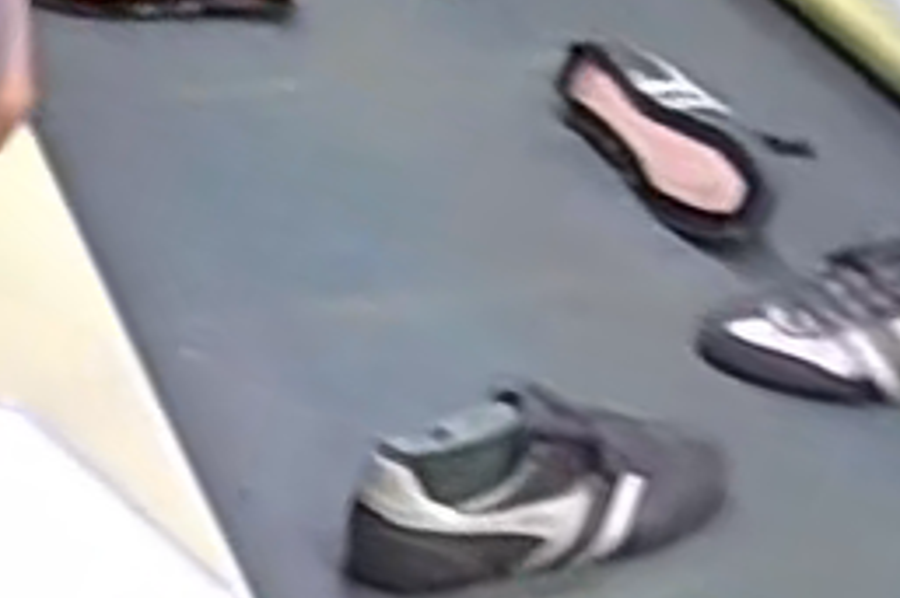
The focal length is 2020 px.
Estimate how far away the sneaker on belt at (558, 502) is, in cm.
128.4
